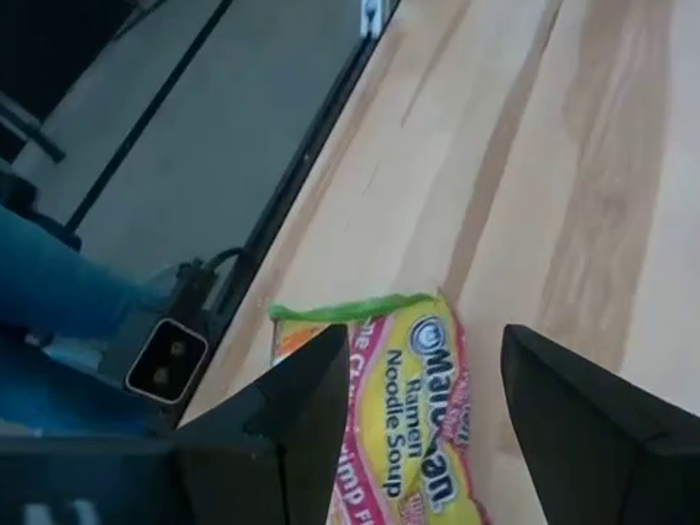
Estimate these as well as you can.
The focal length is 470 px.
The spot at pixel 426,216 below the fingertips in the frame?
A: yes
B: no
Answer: B: no
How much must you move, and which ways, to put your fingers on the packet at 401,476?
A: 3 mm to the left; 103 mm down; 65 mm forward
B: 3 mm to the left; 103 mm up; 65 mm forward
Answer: A: 3 mm to the left; 103 mm down; 65 mm forward
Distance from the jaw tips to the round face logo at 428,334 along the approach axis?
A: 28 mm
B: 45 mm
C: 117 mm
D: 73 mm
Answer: C: 117 mm
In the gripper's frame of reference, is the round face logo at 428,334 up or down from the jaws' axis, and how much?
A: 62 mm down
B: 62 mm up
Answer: A: 62 mm down
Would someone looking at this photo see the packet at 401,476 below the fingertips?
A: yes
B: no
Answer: A: yes
